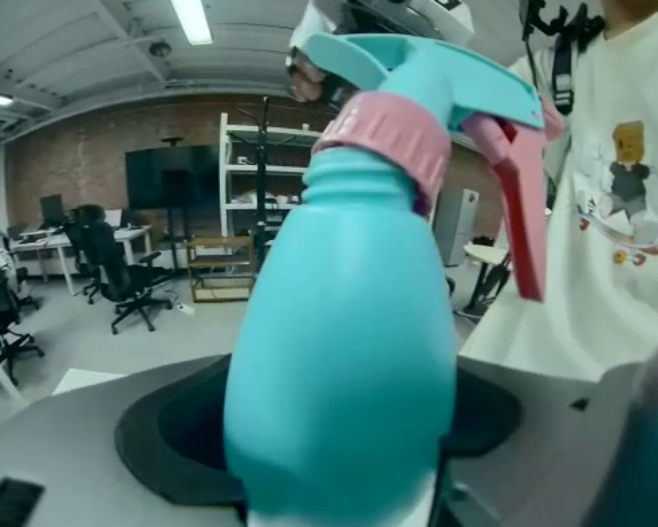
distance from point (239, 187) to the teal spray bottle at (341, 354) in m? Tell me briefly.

The distance is about 3.01 metres.

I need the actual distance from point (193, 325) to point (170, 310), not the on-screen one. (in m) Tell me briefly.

Straight line: 0.44 metres.

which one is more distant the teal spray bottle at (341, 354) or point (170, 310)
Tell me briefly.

That's point (170, 310).

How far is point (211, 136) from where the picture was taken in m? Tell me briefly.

Looks like 2.23 metres.

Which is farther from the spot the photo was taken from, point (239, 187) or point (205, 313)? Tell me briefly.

It's point (239, 187).

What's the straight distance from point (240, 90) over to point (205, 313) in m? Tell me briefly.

2.83 metres

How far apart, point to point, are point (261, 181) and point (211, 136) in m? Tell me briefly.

I get 2.00 metres.

